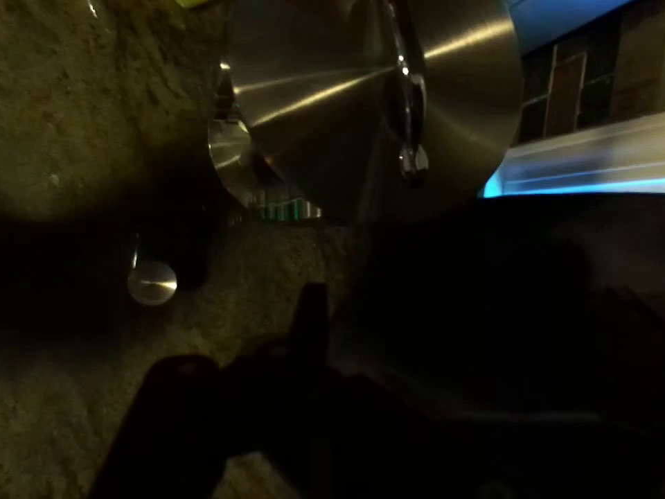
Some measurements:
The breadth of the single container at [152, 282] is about 4.6 cm.
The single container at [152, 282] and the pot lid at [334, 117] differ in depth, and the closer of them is the pot lid.
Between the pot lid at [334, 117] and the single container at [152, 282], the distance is 29.4 cm.
